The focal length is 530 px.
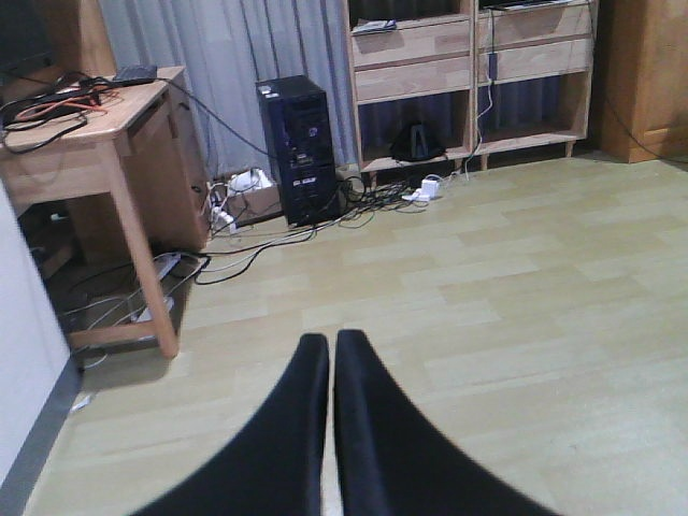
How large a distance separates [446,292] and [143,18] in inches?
79.93

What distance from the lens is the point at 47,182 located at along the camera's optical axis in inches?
55.46

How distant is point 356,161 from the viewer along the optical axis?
2821mm

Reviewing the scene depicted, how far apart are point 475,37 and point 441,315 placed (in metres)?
1.426

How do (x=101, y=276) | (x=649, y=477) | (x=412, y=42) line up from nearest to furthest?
(x=649, y=477)
(x=101, y=276)
(x=412, y=42)

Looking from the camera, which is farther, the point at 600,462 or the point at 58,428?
the point at 58,428

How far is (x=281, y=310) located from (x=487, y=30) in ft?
5.280

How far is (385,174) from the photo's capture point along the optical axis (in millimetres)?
2815

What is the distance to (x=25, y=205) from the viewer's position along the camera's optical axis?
56.08 inches

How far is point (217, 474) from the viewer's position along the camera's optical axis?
67 mm

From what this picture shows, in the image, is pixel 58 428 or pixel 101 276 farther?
pixel 101 276

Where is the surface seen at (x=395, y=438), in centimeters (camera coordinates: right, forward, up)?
(0.9, 7.6, -2.9)

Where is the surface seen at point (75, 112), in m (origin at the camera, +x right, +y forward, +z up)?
(-0.735, 1.539, 0.354)

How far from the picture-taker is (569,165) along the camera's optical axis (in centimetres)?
270.9

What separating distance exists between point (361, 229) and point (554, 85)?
149.0 cm

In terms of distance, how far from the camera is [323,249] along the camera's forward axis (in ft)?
7.196

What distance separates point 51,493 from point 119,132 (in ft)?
2.906

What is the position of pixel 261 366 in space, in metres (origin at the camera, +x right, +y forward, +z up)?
(-0.206, 1.562, -0.383)

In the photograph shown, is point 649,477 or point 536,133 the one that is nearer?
point 649,477

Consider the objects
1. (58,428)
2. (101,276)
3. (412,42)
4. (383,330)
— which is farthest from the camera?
(412,42)

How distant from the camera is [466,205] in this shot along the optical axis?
241.8cm

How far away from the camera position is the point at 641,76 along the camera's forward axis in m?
2.452

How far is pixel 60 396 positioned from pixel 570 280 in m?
1.586
